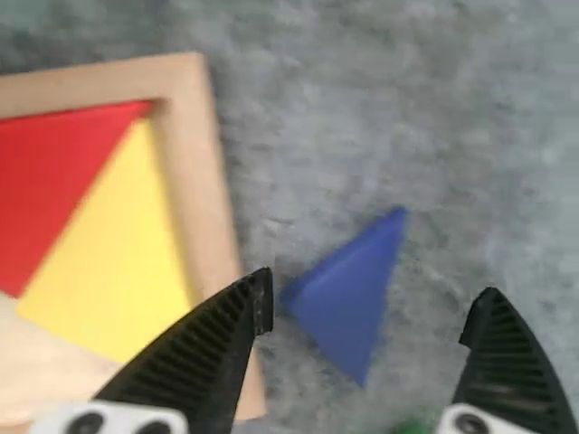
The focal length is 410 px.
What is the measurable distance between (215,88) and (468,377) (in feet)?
0.305

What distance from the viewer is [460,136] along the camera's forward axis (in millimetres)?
124

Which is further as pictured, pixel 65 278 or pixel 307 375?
pixel 307 375

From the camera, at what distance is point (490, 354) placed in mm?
90

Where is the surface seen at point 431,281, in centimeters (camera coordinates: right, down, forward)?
(4.6, 2.2, 14.1)

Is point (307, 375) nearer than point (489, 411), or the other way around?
point (489, 411)

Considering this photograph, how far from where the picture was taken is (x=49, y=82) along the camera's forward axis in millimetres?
99

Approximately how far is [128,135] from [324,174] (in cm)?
5.5

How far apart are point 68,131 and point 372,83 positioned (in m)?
0.081

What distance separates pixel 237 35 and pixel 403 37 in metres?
0.045

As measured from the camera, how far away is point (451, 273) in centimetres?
14.0

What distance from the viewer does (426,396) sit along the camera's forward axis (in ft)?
0.521

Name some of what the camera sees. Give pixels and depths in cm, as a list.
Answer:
- square wooden tray (195, 181): 11.2 cm
- grey worktop (407, 109): 11.9 cm

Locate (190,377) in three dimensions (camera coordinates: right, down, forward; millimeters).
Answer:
(-22, 33, 85)

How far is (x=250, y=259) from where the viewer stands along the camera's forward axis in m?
0.130

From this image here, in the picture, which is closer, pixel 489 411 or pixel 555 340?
pixel 489 411

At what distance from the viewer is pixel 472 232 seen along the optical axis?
0.136 m

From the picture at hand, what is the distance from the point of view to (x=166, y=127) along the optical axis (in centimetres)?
10.6
